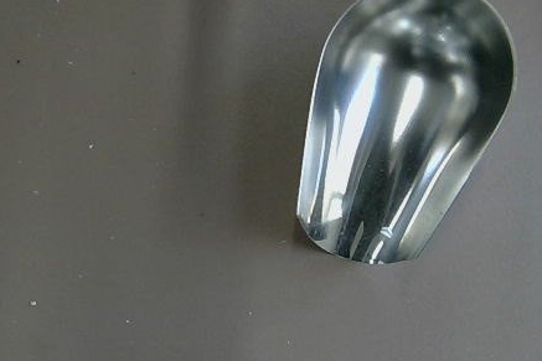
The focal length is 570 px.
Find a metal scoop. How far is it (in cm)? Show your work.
Pixel: (414, 80)
Edge pixels: (323, 53), (498, 123)
Span in the image = sqrt((498 - 323)^2 + (123 - 53)^2) = 188 px
Real span ≈ 9.4 cm
Distance = focal length * real span / span in the image = 570 * 9.4 / 188 = 28.5 cm
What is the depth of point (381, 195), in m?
0.30
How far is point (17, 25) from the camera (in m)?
0.34
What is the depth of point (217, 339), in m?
0.32
